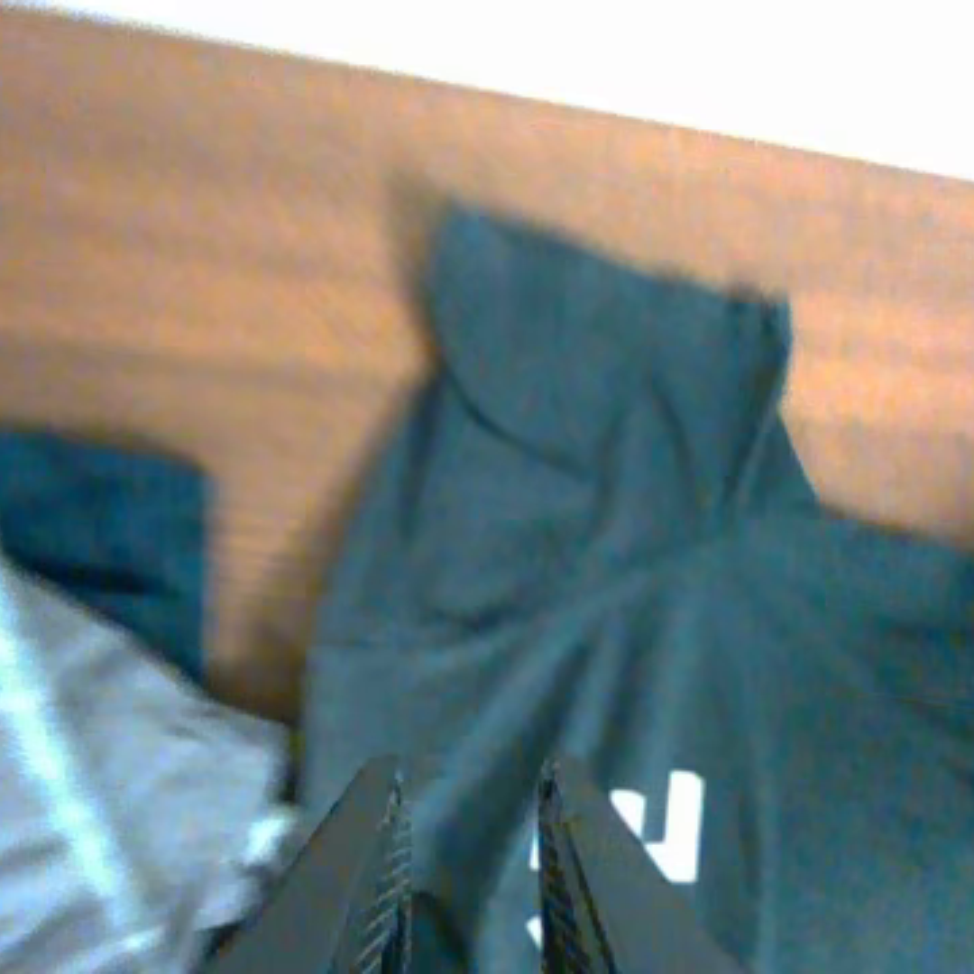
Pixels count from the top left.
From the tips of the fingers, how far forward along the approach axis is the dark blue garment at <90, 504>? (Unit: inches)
About 9.2 inches, forward only.
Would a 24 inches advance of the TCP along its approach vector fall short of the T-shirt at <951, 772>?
No
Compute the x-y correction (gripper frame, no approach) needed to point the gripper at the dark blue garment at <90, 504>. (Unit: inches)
Shift 6.0 inches to the left and 3.3 inches down.
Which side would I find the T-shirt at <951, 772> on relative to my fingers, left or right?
I'm going with right.
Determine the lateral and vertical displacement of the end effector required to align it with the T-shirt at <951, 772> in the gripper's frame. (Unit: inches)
The sideways and vertical offset from the gripper's axis to the T-shirt at <951, 772> is 9.4 inches to the right and 9.9 inches down.
